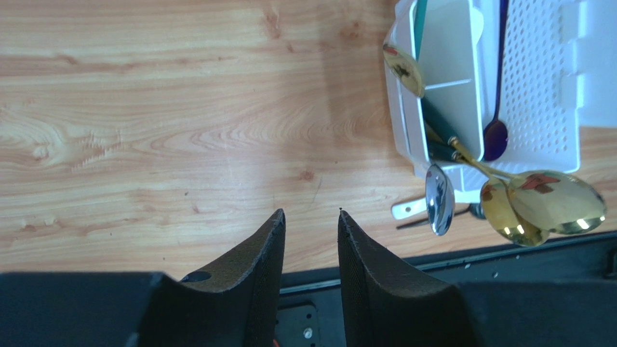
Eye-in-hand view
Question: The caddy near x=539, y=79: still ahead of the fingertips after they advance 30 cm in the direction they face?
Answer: no

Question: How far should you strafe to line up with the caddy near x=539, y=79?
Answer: right: 23.0 cm

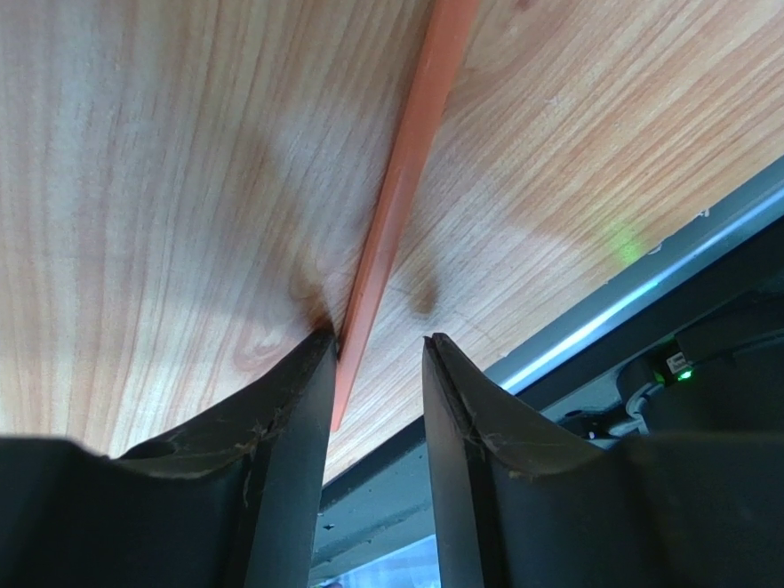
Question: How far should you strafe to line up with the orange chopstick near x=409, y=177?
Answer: right: 0.6 cm

